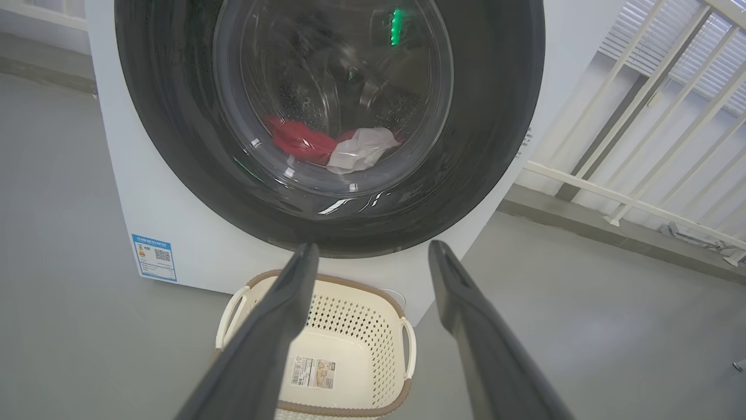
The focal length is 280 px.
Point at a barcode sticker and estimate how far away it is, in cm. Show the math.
Location: (315, 371)
Endpoints: (311, 386), (315, 359)
Size in pixels = sqrt((315 - 311)^2 + (386 - 359)^2) = 27 px
Physical size ≈ 4.8 cm
Distance from the camera = focal length * physical size / size in pixels = 280 * 4.8 / 27 = 49.8 cm
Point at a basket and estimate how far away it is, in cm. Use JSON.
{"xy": [348, 374], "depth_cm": 55.0}
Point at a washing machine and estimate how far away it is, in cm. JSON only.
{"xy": [260, 91], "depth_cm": 44.6}
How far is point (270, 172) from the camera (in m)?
0.426
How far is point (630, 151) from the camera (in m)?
1.238
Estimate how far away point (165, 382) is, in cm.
45.3
